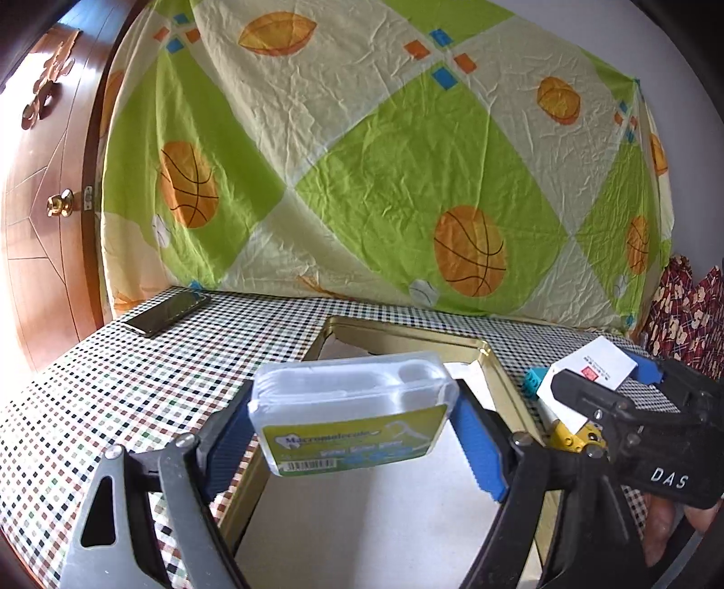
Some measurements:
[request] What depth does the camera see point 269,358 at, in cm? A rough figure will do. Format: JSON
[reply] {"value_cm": 32}
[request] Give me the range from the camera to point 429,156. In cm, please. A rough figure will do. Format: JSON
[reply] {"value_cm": 38}
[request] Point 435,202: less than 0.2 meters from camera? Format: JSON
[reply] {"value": false}
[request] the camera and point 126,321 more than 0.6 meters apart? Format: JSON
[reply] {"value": false}
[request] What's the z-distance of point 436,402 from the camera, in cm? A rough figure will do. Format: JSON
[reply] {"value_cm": 10}
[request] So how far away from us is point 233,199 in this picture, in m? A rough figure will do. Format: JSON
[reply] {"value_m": 0.41}
